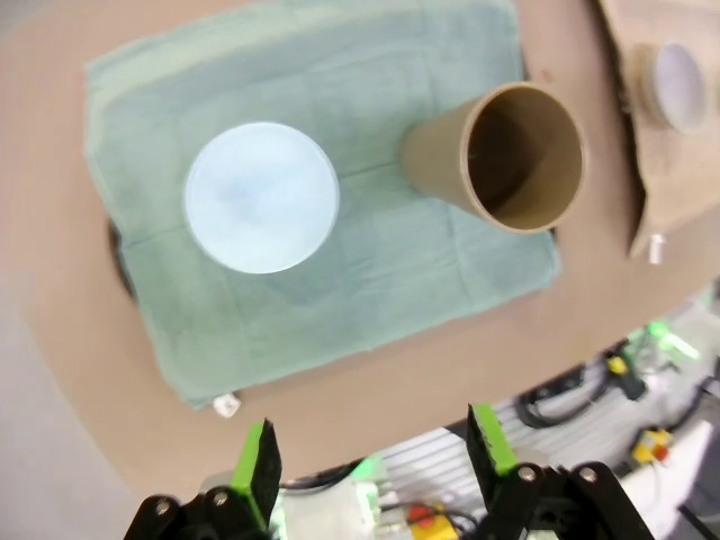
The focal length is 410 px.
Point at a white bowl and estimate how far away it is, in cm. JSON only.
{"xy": [261, 188], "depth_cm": 30.7}
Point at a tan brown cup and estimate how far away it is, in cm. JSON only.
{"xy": [503, 158], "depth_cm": 30.1}
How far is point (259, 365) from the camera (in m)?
0.38
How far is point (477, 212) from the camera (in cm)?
22.2
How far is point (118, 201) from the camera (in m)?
0.31
